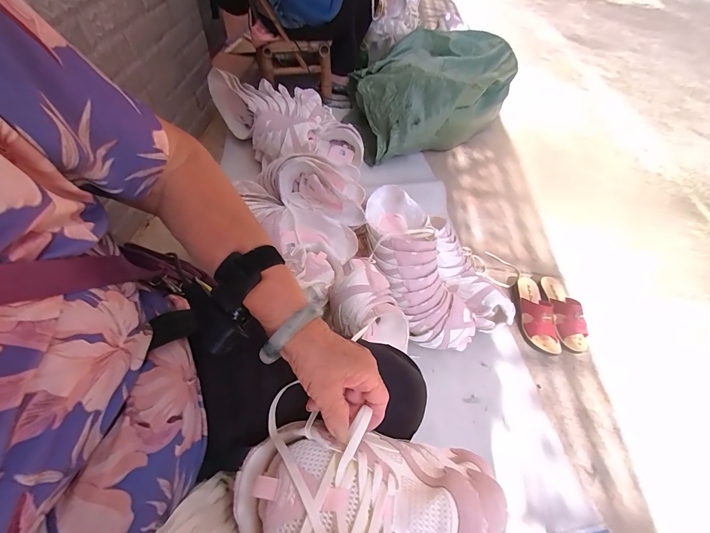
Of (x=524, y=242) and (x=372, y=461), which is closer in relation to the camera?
(x=372, y=461)

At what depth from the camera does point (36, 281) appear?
0.18m

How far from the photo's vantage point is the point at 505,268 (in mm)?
1000

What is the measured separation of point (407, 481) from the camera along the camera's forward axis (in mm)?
297

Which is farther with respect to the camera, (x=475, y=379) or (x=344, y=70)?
(x=344, y=70)

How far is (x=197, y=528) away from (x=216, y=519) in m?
0.02

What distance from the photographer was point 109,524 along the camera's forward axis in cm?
22.0

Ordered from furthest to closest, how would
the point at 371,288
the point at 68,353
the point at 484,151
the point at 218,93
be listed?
the point at 484,151 > the point at 218,93 > the point at 371,288 > the point at 68,353

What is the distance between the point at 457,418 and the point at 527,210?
0.82 metres

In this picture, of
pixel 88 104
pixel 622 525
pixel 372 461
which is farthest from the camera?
pixel 622 525

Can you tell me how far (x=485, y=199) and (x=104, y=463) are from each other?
1222mm

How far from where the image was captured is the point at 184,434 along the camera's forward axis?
11.21 inches

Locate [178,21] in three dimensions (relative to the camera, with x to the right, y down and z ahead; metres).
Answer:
(-0.508, -0.703, 0.932)

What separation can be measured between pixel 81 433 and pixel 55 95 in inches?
7.86

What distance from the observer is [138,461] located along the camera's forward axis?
241 millimetres

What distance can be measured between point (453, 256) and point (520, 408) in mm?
382

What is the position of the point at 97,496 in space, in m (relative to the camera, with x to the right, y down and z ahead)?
(-0.173, 0.155, 0.218)

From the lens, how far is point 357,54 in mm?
1398

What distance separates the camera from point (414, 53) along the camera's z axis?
126.3 cm

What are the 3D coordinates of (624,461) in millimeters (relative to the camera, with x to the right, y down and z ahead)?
(594, 430, 716)

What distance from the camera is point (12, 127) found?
166 mm

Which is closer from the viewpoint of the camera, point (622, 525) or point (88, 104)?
point (88, 104)

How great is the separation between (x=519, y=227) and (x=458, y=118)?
43.4 centimetres
